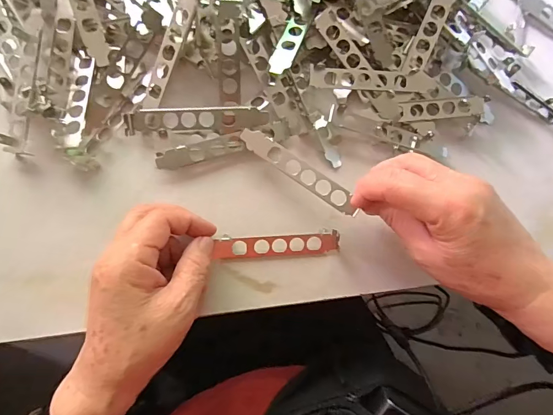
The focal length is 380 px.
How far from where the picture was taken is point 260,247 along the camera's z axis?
1.079 ft

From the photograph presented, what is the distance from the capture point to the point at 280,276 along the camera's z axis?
0.33m

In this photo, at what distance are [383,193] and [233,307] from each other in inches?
6.27

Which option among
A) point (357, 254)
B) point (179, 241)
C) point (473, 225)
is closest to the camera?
point (473, 225)

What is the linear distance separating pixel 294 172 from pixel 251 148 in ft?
0.14

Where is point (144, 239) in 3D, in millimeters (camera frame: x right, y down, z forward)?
(-92, 22, 265)

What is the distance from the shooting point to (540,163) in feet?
1.21

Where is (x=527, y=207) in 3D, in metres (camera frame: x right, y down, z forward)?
(0.247, 0.000, 0.359)

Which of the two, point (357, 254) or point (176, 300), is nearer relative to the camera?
point (176, 300)

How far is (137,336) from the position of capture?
24.8cm

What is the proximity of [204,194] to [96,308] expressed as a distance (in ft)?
0.42

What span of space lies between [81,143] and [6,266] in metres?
0.12

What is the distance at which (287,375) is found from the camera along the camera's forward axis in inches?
15.08

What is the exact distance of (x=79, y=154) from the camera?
1.071 feet

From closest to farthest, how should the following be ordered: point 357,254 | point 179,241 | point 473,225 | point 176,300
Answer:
point 473,225 → point 176,300 → point 179,241 → point 357,254

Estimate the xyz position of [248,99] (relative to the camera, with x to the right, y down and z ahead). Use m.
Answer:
(-0.026, -0.100, 0.352)

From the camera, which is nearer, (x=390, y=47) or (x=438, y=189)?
(x=438, y=189)

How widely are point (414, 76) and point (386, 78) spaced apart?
28 millimetres

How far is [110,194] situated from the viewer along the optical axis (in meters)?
0.33

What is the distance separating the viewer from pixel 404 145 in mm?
348

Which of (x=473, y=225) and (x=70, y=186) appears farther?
(x=70, y=186)

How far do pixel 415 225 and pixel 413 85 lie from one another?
148mm

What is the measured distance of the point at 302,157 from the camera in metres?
0.35
